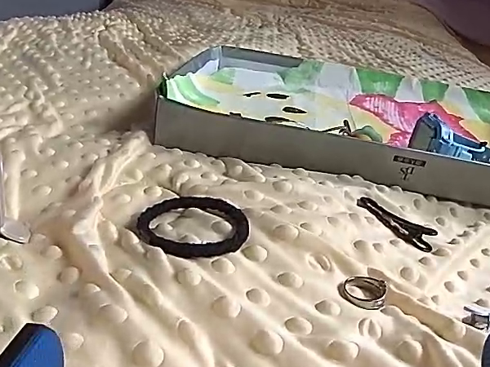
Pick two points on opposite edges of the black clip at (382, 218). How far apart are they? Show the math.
Real size ≈ 5.0 cm
Opposite edges: (358, 206), (428, 240)
Size in the image = sqrt((428 - 358)^2 + (240 - 206)^2) = 78 px
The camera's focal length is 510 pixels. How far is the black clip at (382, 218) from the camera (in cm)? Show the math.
Distance from the camera = focal length * real size / size in the image = 510 * 5.0 / 78 = 32.7 cm
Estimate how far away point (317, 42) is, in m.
0.82
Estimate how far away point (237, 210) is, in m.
0.26
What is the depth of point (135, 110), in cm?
41.9
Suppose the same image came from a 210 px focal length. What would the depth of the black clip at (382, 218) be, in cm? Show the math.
Distance from the camera = focal length * real size / size in the image = 210 * 5.0 / 78 = 13.5 cm
